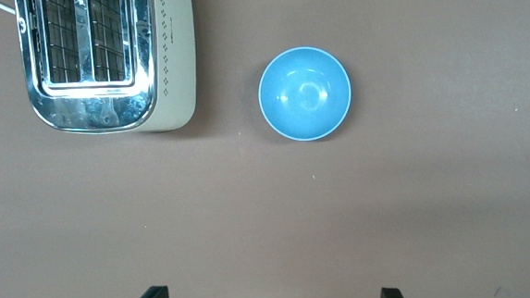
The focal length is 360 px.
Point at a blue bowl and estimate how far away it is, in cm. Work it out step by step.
Position in the image: (305, 89)
Edges: (305, 46), (305, 140)
Apparent size = 140 - 46 = 94 px
Physical size ~ 13.9 cm
Depth = focal length * physical size / apparent size = 360 * 13.9 / 94 = 53.2 cm
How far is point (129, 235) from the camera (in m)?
0.614
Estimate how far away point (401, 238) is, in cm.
60.5
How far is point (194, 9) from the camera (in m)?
0.564
